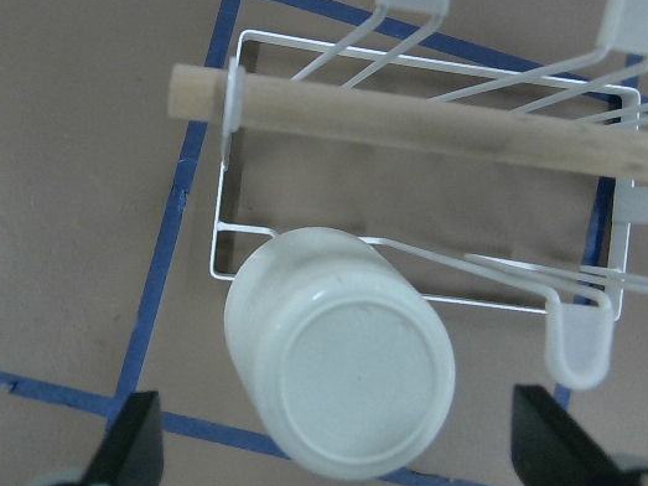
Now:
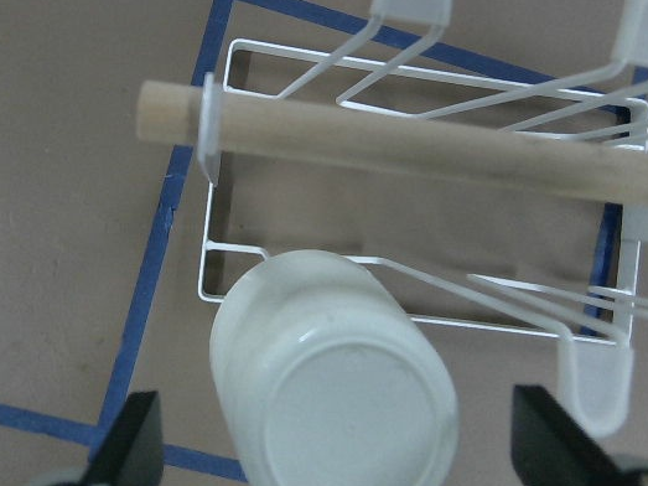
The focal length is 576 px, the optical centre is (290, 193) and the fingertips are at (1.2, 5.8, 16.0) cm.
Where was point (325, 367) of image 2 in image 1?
[335, 323]
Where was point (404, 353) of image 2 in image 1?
[406, 311]
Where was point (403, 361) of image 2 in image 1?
[405, 318]
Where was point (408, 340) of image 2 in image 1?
[409, 300]
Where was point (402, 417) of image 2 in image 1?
[404, 368]
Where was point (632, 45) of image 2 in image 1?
[615, 32]
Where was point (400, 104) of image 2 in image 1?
[401, 92]
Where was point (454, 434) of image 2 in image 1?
[450, 384]
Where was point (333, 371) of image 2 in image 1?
[342, 327]
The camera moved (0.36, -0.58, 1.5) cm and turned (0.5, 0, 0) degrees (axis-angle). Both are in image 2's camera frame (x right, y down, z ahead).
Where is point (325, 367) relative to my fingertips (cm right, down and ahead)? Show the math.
Same point in image 1: (335, 323)
Lens distortion: small
Corrected for the turn = (335, 323) rotated by (-0.5, 0, 0) degrees = (335, 328)
Parallax in y = 328 - 367 = -39 px
Pixels from centre = 328 - 193 = 135 px
Depth = (focal length · move down - pixels from centre · move ahead) / parallax = (576 · (-0.58) - 135 · 1.5) / (-39) = (-334.08 - 202.5) / (-39) = -536.58 / (-39) = 13.8 cm
Right of the camera = (x - centre x) · depth / focal length = (325 - 290) · 13.8 / 576 = 0.8 cm
Down from the camera = (y - centre y) · depth / focal length = (367 - 193) · 13.8 / 576 = 4.2 cm
From the fingertips = (right, down, depth) - fingertips = (0.8, 4.2, 13.8) - (1.2, 5.8, 16.0) = (-0.4, -1.6, -2.2) cm
Between the fingers? no
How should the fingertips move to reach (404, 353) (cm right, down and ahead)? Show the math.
Same point in image 1: (406, 311)
Lens distortion: small
Corrected for the turn = (406, 311) rotated by (-0.5, 0, 0) degrees = (406, 316)
Parallax in y = 316 - 353 = -37 px
Pixels from centre = 316 - 193 = 123 px
Depth = (focal length · move down - pixels from centre · move ahead) / parallax = (576 · (-0.58) - 123 · 1.5) / (-37) = (-334.08 - 184.5) / (-37) = -518.58 / (-37) = 14.0 cm
Right of the camera = (x - centre x) · depth / focal length = (404 - 290) · 14.0 / 576 = 2.8 cm
Down from the camera = (y - centre y) · depth / focal length = (353 - 193) · 14.0 / 576 = 3.9 cm
From the fingertips = (right, down, depth) - fingertips = (2.8, 3.9, 14.0) - (1.2, 5.8, 16.0) = (1.6, -1.9, -2.0) cm
Between the fingers? no
